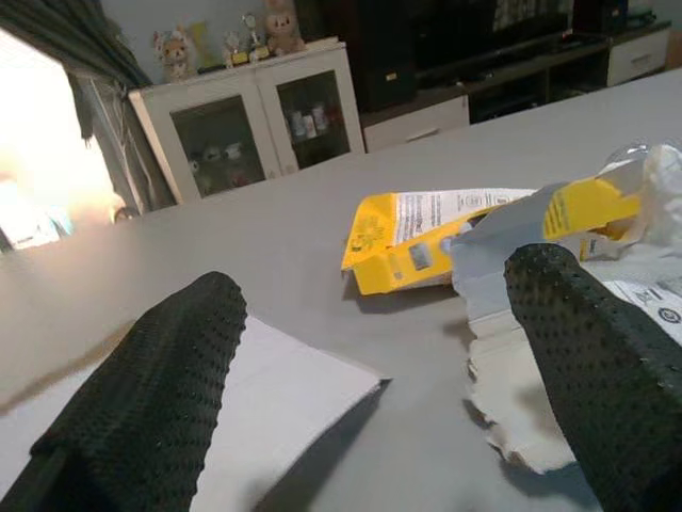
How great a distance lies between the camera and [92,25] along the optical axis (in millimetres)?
1249

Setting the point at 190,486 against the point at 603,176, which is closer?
the point at 190,486

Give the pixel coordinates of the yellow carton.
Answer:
(426,252)

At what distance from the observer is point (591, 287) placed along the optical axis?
0.079m

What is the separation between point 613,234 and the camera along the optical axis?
0.956ft

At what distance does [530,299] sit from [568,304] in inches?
0.56

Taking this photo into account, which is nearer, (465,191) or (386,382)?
(386,382)

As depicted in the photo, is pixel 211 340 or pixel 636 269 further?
pixel 636 269

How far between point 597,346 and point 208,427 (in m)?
0.069

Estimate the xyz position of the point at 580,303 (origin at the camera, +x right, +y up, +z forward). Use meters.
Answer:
(0.042, -0.008, 0.077)

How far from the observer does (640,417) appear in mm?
61

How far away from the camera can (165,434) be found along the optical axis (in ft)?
0.209

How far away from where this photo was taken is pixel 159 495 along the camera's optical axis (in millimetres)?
63

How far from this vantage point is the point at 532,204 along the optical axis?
260 mm

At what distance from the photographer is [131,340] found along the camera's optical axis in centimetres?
7.0

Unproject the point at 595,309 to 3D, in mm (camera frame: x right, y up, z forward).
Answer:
(42, -9, 73)

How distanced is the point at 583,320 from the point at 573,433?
0.021 m

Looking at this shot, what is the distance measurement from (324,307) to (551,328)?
262 millimetres
